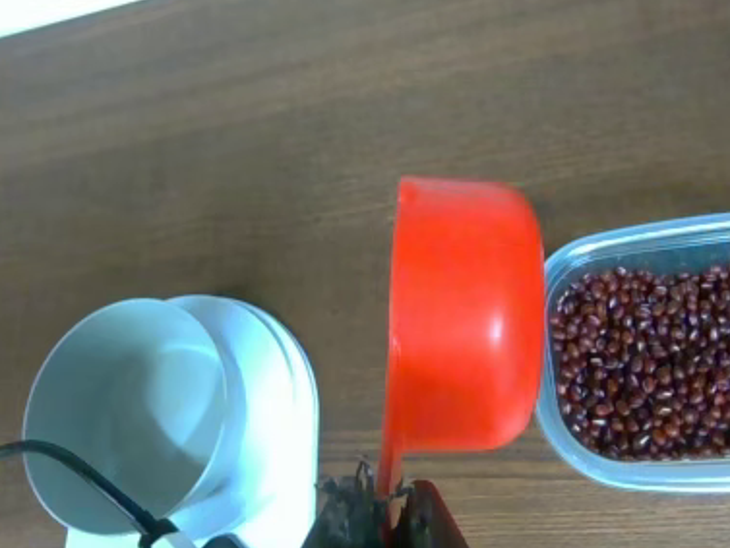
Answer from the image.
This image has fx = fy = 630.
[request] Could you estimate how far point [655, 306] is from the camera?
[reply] 29.9 centimetres
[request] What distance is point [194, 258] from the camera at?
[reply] 45.0 centimetres
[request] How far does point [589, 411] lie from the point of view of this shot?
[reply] 28.6 centimetres
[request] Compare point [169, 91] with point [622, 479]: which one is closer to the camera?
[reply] point [622, 479]
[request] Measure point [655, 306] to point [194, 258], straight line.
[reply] 30.3 centimetres
